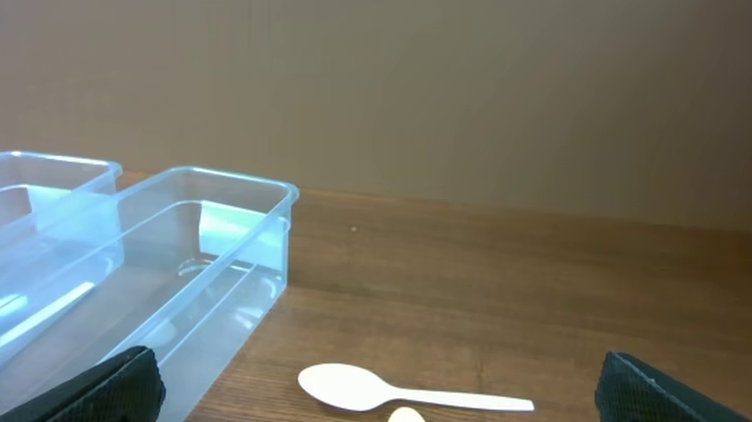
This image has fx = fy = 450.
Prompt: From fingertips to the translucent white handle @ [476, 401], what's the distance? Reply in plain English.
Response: The gap is 26.0 centimeters.

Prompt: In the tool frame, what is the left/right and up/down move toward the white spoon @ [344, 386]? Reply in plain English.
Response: Move 2.5 centimeters left and 17.1 centimeters down.

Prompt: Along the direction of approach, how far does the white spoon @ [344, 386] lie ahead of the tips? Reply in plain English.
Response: Roughly 15.9 centimeters ahead of the tips.

